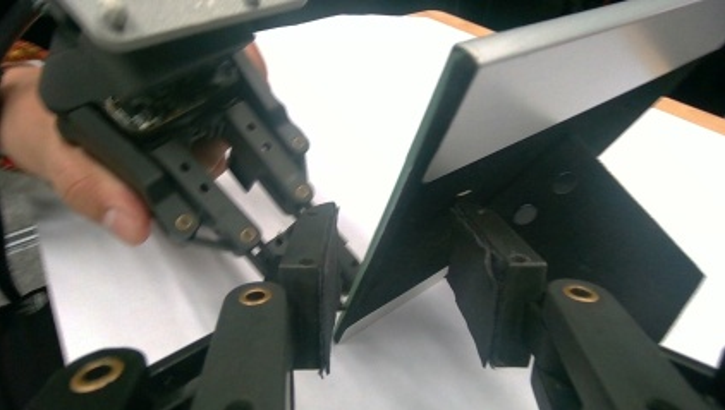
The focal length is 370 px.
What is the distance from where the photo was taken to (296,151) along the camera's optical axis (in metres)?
0.162

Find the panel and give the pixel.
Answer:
(548, 84)

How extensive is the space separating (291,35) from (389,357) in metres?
0.402

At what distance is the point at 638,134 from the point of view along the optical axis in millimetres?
336

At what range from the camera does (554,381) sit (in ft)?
0.210

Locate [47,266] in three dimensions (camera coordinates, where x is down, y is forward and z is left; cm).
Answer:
(3.4, 20.1, 17.2)

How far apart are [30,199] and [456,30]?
501mm

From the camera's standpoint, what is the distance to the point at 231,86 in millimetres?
150

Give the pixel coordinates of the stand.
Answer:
(600, 249)

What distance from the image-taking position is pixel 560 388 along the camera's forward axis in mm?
62

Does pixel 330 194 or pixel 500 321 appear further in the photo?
pixel 330 194

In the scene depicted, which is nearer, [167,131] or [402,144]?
[167,131]

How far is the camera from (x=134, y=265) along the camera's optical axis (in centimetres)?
20.6

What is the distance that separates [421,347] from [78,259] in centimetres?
19.2

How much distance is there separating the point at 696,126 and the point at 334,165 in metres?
0.352

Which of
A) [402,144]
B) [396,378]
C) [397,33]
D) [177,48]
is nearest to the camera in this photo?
[177,48]

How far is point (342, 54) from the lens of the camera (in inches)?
16.70

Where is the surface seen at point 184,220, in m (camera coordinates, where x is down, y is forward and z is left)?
(0.006, 0.134, 0.064)

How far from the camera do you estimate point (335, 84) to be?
0.370 meters
